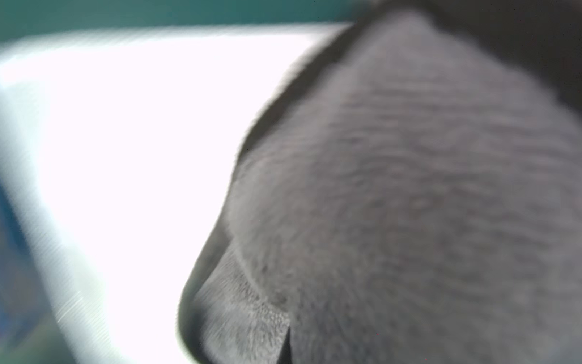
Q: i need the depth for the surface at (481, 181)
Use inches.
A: 3.4
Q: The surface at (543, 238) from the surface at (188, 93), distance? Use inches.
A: 5.8
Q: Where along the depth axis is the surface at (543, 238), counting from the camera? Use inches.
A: 3.3
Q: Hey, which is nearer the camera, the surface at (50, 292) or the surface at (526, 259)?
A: surface at (526, 259)
